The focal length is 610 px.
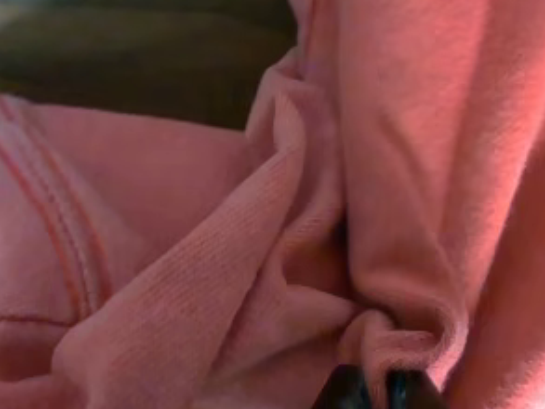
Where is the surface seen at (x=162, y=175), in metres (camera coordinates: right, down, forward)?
(-0.027, -0.007, 0.161)

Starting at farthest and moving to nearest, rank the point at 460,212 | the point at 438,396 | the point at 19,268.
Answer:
the point at 19,268
the point at 460,212
the point at 438,396

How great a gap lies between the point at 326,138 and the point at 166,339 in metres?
0.055

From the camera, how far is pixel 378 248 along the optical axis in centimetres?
12.7

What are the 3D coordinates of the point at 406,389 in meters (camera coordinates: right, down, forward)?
(0.018, 0.026, 0.082)

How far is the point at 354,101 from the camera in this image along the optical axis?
131 mm

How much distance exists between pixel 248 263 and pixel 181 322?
0.70 inches

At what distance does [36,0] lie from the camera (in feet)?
0.530

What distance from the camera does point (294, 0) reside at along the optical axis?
149 millimetres

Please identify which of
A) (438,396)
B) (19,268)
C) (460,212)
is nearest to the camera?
(438,396)

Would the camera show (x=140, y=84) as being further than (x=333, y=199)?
Yes

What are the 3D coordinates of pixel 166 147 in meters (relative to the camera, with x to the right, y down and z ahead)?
(-0.026, -0.015, 0.161)

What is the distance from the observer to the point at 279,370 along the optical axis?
13.6cm

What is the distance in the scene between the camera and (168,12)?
162 mm

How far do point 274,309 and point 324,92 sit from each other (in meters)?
0.052

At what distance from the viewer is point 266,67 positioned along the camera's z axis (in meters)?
0.167

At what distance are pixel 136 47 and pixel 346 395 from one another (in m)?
0.116

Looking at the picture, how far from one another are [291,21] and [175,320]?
0.083 m

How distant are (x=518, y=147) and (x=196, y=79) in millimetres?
87

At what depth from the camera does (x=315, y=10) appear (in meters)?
0.142

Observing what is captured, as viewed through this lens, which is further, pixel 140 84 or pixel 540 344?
pixel 140 84

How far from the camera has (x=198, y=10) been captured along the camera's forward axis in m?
0.161

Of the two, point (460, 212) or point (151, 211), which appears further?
point (151, 211)
